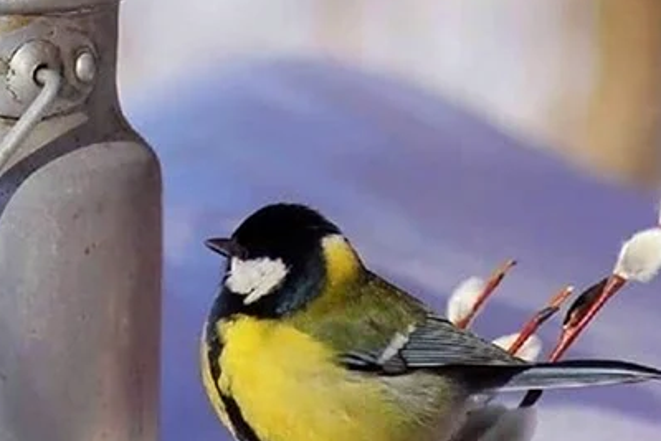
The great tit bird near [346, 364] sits 96.2cm from the camera.
